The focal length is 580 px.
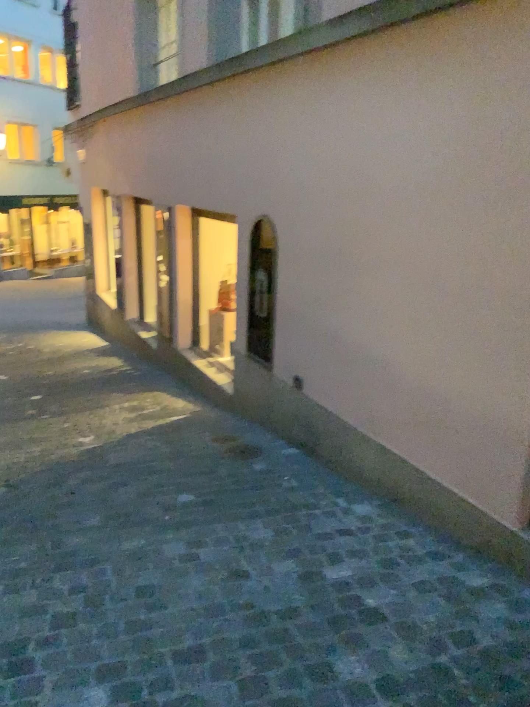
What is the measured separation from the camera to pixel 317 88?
3434 mm

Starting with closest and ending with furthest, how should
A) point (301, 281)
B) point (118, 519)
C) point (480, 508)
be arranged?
point (480, 508)
point (118, 519)
point (301, 281)

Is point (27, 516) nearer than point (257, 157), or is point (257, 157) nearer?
point (27, 516)

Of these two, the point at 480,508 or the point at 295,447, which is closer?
the point at 480,508

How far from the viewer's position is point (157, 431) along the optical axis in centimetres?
432

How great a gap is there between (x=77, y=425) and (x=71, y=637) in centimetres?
260

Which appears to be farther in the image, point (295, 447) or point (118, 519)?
point (295, 447)

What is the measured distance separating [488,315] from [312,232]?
4.88 feet

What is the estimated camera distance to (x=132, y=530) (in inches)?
110

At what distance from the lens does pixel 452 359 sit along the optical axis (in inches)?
103

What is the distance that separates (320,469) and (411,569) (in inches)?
46.7

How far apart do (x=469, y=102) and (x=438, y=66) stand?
0.27 metres

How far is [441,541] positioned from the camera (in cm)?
261

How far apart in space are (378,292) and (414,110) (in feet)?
2.94

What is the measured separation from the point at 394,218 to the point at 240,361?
2.27 m

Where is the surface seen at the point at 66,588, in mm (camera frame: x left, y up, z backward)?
(781, -958, -2312)

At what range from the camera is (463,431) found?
2598 mm

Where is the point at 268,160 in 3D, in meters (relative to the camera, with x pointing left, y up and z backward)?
(-0.03, 1.30, -4.11)

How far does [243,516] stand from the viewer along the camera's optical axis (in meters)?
2.92

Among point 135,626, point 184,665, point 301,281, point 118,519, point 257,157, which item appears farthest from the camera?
point 257,157

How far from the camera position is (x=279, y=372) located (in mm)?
4270

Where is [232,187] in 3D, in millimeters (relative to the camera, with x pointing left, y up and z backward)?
(262, 1289, -4777)

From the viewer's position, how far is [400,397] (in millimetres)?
2998
